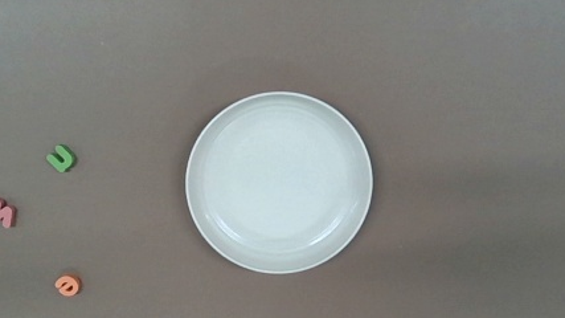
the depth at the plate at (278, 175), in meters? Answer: About 0.561 m
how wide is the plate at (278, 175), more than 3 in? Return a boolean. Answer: True
